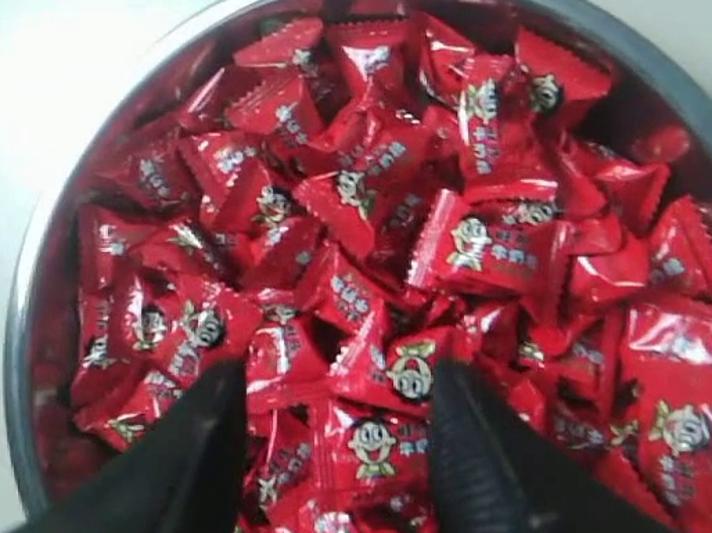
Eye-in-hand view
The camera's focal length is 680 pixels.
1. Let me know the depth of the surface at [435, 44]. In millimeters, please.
Close to 212 millimeters.
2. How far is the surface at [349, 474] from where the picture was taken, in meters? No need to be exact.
It's roughly 0.19 meters from the lens.
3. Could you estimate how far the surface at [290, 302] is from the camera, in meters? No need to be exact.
It's roughly 0.21 meters from the lens.
